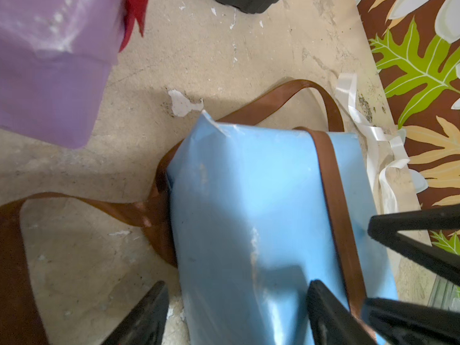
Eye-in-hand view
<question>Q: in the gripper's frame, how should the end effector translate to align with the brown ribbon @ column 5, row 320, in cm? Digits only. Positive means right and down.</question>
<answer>-10.2, 0.6</answer>
